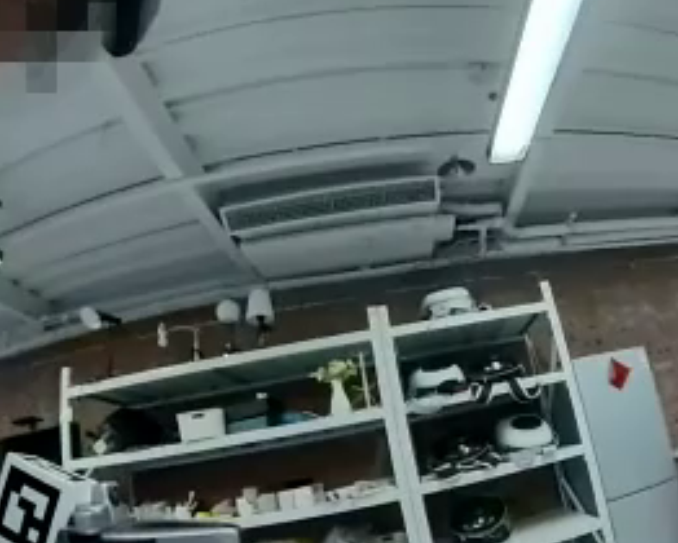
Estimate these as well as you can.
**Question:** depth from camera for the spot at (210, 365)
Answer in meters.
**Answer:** 2.309 m

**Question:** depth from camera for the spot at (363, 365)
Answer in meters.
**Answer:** 2.182 m

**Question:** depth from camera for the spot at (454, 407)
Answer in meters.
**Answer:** 1.970 m

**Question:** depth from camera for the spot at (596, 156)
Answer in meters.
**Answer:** 2.447 m

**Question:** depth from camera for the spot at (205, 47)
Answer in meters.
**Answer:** 1.833 m

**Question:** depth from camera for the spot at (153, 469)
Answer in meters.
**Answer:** 2.740 m

